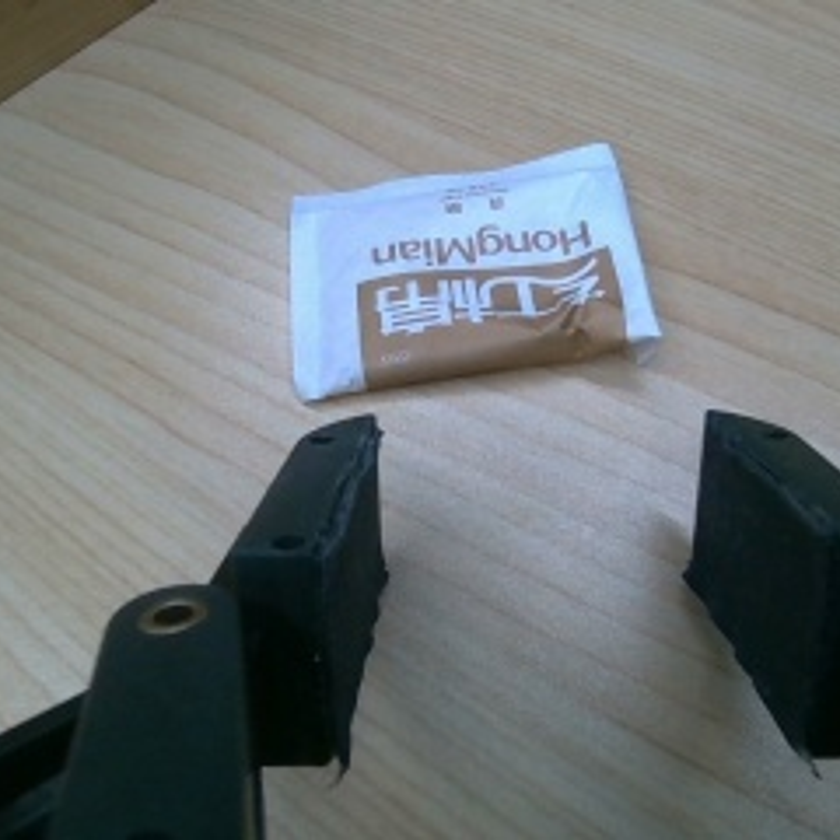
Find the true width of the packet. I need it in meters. 0.059
